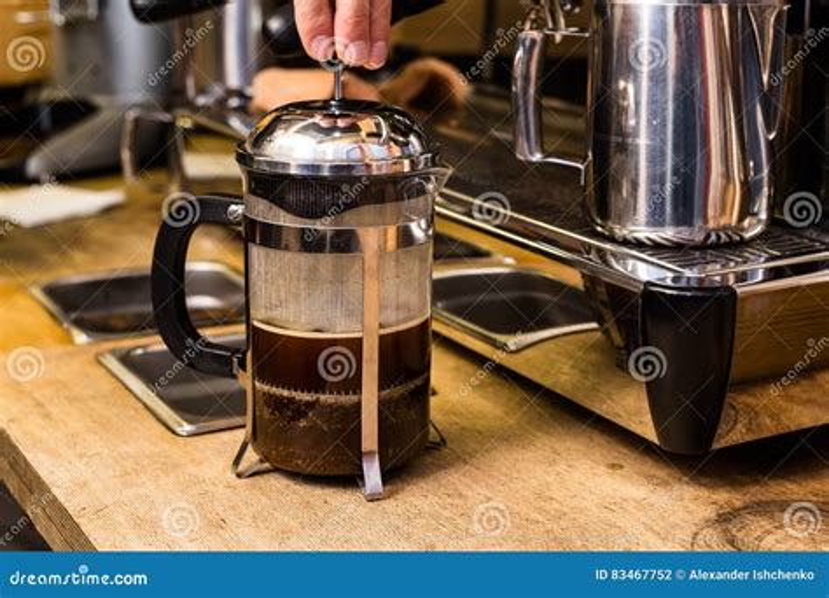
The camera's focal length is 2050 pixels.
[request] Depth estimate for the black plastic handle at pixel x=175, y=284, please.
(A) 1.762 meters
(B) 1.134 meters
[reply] (B)
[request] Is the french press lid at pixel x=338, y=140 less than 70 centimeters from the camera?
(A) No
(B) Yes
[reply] (A)
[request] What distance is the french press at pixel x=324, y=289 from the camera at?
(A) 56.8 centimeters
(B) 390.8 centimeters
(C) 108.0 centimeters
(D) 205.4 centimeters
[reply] (C)
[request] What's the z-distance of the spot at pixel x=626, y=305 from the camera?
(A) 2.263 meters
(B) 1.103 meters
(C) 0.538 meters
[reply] (B)
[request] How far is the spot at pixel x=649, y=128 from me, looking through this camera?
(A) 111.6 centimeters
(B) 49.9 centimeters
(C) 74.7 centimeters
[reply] (A)
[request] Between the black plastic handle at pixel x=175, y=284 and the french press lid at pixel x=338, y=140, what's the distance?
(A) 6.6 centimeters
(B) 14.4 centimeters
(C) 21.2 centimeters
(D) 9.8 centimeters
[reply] (B)
